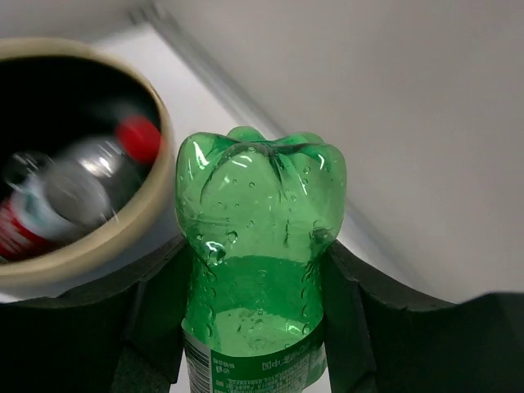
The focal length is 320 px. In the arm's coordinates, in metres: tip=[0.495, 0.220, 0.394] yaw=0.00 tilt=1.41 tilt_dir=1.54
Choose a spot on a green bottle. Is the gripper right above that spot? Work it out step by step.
Green bottle: pixel (262, 246)
Spot straight below the gripper: (256, 235)
Gap right in the picture ≈ -0.004 m
Gap up in the picture ≈ -0.021 m
Picture right, in the arm's axes = (cos(yaw), sin(yaw)) = (cos(0.00), sin(0.00)) = (1.000, 0.000)
Picture up, in the arm's axes = (-sin(yaw), cos(yaw)) = (0.000, 1.000)
Move = gap right · picture right + gap up · picture up = -0.004 · (1.000, 0.000) + (-0.021) · (0.000, 1.000) = (-0.004, -0.021) m
Goal = tip + move = (0.495, 0.220) + (-0.004, -0.021) = (0.491, 0.199) m
Distance to move = √((-0.004)² + (-0.021)²) = 0.021 m
Lined up (within 0.02 m)? 0.021 ≥ 0.02, so no
